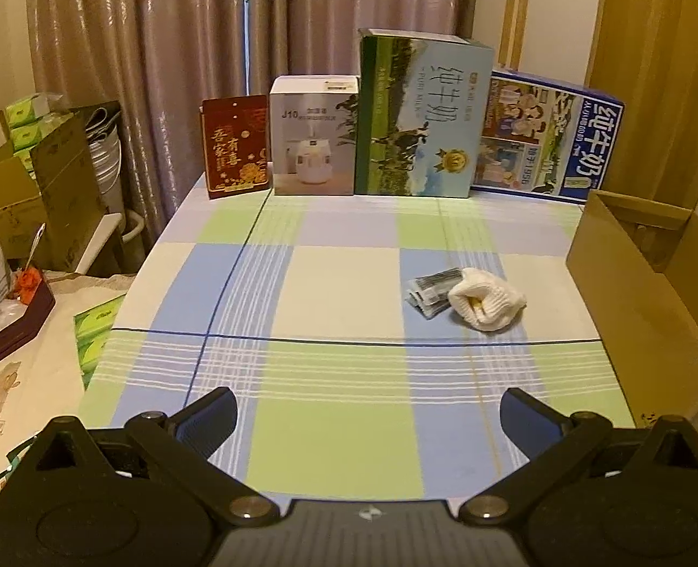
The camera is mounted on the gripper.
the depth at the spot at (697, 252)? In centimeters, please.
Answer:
44.9 cm
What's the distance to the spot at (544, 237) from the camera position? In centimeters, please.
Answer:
60.6 cm
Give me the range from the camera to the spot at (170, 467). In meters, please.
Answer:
0.070 m
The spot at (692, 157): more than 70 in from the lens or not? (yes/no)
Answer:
No
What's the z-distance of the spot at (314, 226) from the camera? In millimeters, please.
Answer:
600 mm
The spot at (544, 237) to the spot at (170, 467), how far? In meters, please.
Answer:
0.653 m
